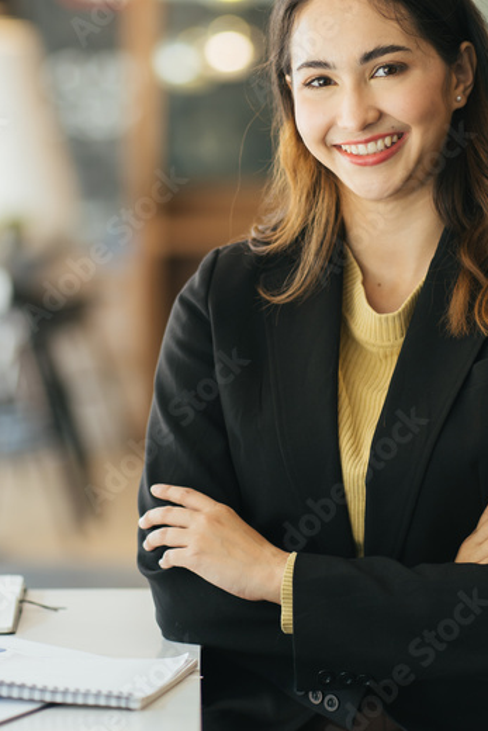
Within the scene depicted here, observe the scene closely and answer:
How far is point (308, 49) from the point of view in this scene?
1.99 meters

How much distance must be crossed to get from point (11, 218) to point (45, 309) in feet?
4.95

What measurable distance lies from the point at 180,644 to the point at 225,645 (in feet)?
0.19

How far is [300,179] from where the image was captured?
7.14 feet

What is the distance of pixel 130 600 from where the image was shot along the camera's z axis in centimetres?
208

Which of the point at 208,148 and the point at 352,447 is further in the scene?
the point at 208,148

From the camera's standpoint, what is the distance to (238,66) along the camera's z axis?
884 cm

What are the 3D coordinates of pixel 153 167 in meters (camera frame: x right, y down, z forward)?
(-0.52, -1.14, 8.28)

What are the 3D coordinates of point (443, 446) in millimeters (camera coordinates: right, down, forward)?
(258, 104, 1887)

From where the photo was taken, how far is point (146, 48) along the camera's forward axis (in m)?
8.24

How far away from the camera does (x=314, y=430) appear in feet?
6.36

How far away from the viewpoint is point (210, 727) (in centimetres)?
190

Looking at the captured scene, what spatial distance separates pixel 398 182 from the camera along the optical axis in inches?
78.5

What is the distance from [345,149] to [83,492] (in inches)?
199

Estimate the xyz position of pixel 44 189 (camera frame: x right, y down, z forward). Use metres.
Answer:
(-1.33, -1.17, 9.54)

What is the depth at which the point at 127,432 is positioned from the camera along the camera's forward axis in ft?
28.5

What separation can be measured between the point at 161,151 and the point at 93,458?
5.95 feet

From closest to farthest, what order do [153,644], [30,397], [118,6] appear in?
[153,644], [30,397], [118,6]

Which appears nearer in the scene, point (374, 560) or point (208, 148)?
point (374, 560)

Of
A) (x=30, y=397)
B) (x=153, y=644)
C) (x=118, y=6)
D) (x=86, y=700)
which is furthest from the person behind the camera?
(x=118, y=6)

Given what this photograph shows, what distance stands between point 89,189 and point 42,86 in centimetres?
112

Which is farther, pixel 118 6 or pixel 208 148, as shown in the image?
pixel 118 6

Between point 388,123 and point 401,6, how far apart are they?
161 mm
